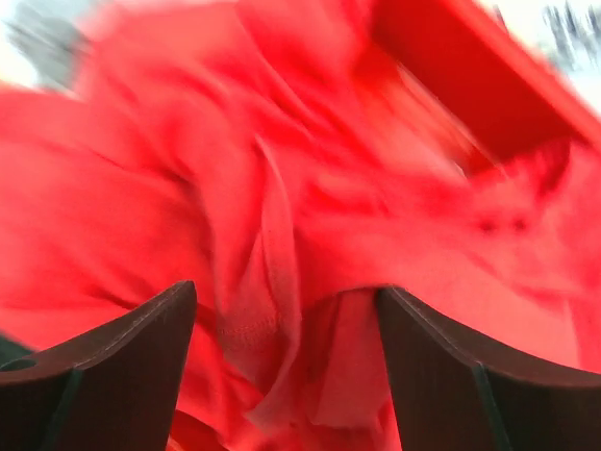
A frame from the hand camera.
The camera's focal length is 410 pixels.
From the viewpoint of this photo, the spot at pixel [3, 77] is 12 in away.
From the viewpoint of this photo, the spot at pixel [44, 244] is 8 in away.
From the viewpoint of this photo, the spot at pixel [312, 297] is 7 in away.
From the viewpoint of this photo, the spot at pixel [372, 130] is 11 in away.
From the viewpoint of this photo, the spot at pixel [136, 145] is 8 in away.
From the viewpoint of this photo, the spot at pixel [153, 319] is 4 in away.
